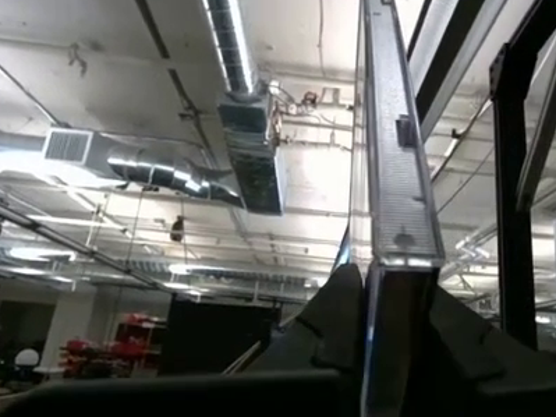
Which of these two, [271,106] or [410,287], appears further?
[271,106]

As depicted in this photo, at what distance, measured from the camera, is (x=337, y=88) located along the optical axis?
276.4 cm

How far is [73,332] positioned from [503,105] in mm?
5237

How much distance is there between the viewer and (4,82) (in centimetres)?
325.5

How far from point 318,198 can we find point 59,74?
84.31 inches

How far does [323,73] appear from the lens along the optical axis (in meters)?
2.668

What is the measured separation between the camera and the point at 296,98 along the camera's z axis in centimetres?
292.3

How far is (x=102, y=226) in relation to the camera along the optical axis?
5199mm

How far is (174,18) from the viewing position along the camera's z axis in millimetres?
2496

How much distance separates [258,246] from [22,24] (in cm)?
318.0

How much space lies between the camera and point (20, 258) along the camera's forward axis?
514.6 cm

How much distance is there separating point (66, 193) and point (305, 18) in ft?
11.058

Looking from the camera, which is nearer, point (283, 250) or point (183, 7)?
point (183, 7)

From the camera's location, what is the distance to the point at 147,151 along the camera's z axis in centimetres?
363.4

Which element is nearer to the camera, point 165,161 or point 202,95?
point 202,95

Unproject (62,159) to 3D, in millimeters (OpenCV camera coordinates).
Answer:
(-1526, -350, 3479)

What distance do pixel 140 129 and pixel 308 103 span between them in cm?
138.7

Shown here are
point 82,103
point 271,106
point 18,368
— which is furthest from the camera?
point 18,368

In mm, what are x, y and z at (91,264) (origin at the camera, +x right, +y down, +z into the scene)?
(-2004, 608, 5249)

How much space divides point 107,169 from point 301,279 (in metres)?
2.578

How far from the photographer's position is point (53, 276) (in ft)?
16.927

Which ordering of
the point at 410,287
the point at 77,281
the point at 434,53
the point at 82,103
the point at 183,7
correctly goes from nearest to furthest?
the point at 410,287, the point at 434,53, the point at 183,7, the point at 82,103, the point at 77,281

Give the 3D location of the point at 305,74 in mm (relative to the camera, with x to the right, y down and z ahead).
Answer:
(172, -799, 2701)
